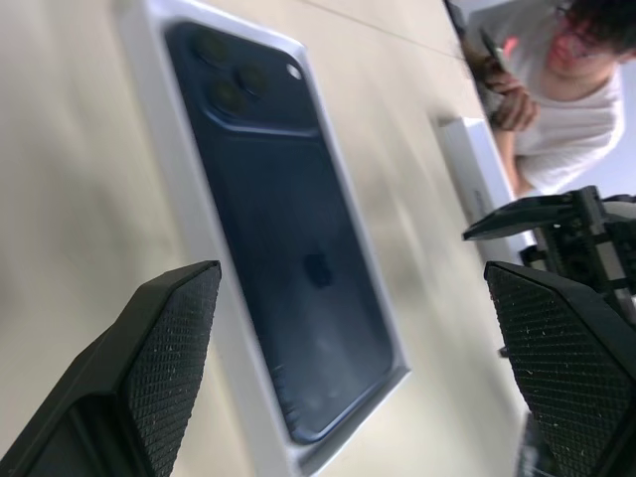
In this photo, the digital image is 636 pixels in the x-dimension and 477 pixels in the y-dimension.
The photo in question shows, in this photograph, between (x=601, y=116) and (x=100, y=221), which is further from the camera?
(x=601, y=116)

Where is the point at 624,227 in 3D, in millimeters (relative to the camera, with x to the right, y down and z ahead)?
(151, -6, 191)

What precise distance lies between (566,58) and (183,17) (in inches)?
39.45

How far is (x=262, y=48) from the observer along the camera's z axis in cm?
19.9

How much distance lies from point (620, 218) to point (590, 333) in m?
0.173

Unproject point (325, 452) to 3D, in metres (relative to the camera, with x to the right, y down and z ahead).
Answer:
(0.003, 0.082, 0.150)

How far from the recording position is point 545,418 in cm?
7.6

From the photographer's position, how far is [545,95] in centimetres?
91.0

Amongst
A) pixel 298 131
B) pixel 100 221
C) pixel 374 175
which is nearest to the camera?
pixel 100 221

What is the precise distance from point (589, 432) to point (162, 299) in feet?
0.252

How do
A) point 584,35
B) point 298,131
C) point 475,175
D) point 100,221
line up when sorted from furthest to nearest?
point 584,35, point 475,175, point 298,131, point 100,221

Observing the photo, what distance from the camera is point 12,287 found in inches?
4.28

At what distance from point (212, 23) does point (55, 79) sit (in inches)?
2.83

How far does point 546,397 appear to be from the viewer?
0.077 m

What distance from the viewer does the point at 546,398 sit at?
0.251 ft

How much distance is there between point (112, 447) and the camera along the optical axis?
57 mm

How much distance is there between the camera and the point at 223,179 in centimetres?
15.5

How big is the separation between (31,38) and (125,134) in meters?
0.042

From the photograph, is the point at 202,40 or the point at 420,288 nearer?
the point at 202,40

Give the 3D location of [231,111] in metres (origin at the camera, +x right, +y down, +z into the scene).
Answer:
(-0.037, -0.055, 0.168)

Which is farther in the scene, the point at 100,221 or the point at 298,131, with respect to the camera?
the point at 298,131

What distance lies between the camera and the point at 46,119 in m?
0.129

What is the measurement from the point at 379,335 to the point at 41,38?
0.191 metres
